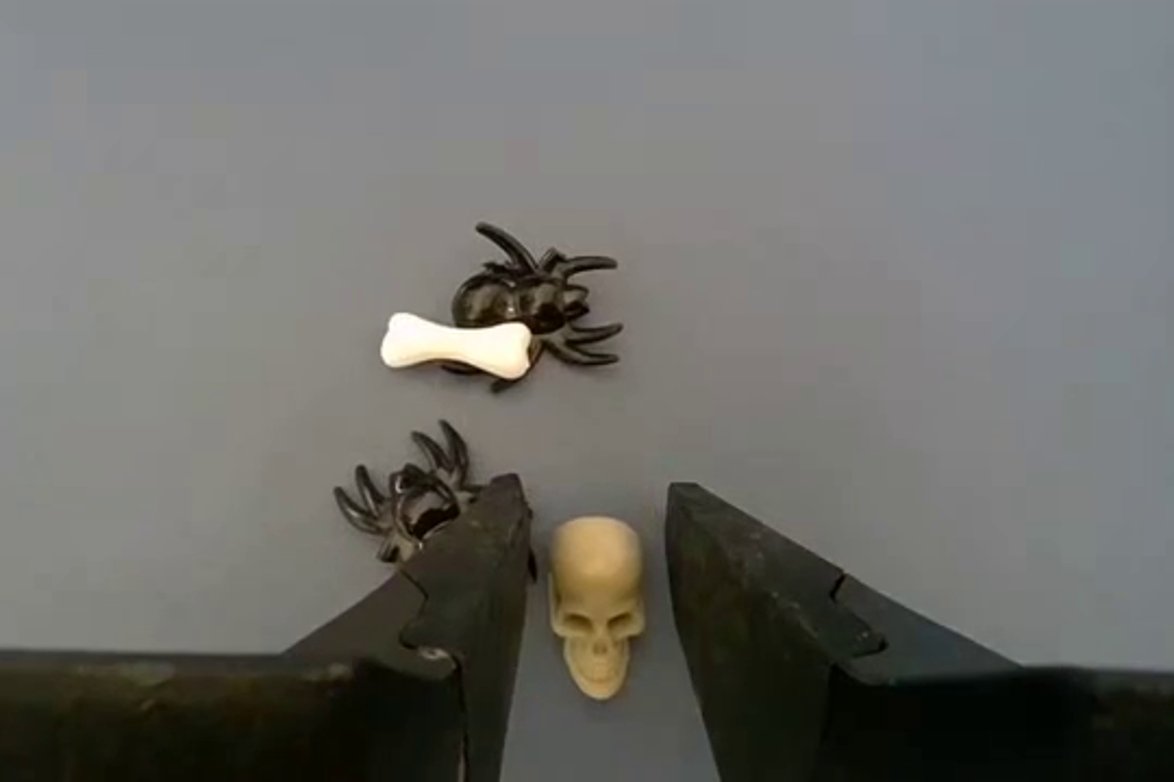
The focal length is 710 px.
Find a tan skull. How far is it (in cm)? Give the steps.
Position in the image: (596, 602)
Edges: (596, 518), (596, 698)
Size in pixels = 698 - 518 = 180 px
True size: about 2.6 cm
Distance = focal length * true size / size in pixels = 710 * 2.6 / 180 = 10.3 cm
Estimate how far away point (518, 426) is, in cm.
11.6
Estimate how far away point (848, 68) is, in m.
0.13
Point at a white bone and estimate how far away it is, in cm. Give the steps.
Position in the image: (457, 348)
Edges: (384, 340), (533, 352)
Size in pixels = sqrt((533 - 384)^2 + (352 - 340)^2) = 149 px
True size: about 2.5 cm
Distance = focal length * true size / size in pixels = 710 * 2.5 / 149 = 11.9 cm
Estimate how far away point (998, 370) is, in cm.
11.6
